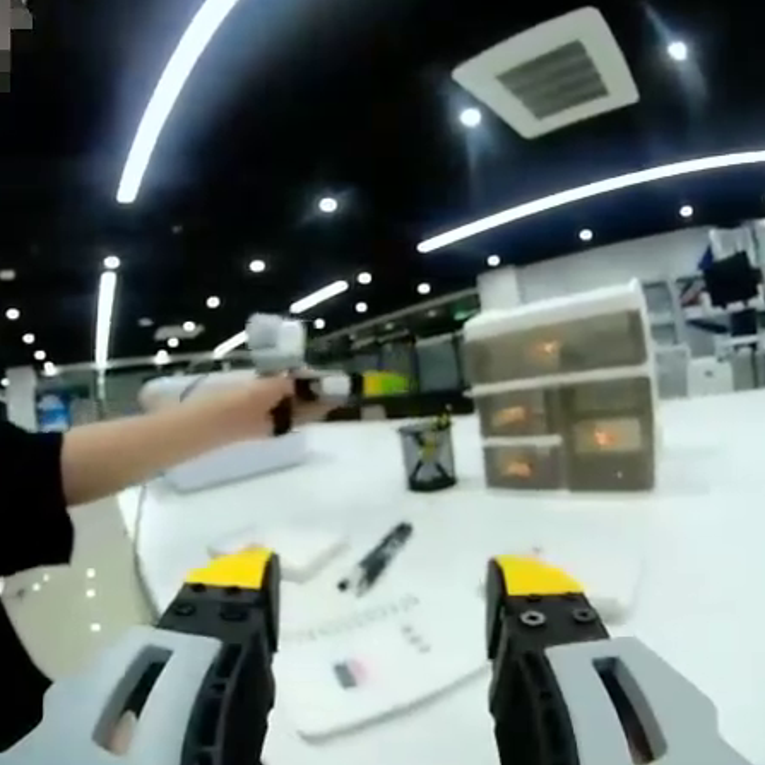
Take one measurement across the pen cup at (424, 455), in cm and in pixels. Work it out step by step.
Physical size ≈ 7.4 cm
Opposite edges: (404, 458), (453, 452)
Apparent size = √((453 − 404)² + (458 − 452)²) = 49 px
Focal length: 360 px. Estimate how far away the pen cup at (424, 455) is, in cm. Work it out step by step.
Distance from the camera = focal length × physical size / apparent size = 360 × 7.4 / 49 = 54.4 cm
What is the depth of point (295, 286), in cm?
503.7
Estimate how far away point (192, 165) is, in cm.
214.7
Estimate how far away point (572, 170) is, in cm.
274.9
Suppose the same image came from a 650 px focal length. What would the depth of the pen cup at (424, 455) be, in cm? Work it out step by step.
Distance from the camera = focal length × physical size / apparent size = 650 × 7.4 / 49 = 98.2 cm
